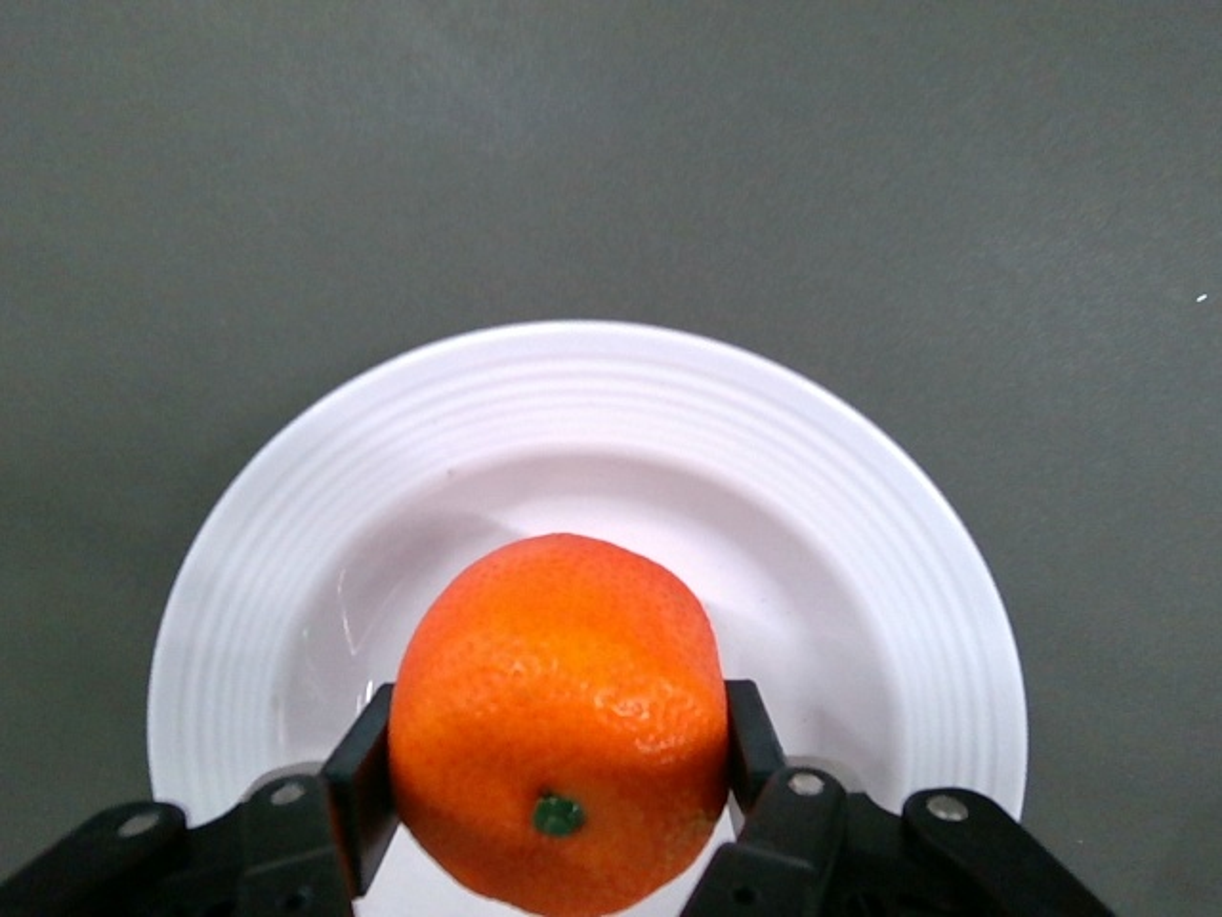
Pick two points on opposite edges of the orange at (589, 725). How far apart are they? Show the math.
Physical size ≈ 5.9 cm
Edge pixels: (390, 725), (726, 725)
Apparent size = 726 - 390 = 336 px
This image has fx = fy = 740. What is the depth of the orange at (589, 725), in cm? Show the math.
Depth = focal length · physical size / apparent size = 740 · 5.9 / 336 = 13.0 cm
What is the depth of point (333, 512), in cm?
18.3
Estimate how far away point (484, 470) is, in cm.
18.7
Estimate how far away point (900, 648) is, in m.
0.188
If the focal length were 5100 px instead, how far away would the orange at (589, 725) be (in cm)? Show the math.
Depth = focal length · physical size / apparent size = 5100 · 5.9 / 336 = 89.6 cm
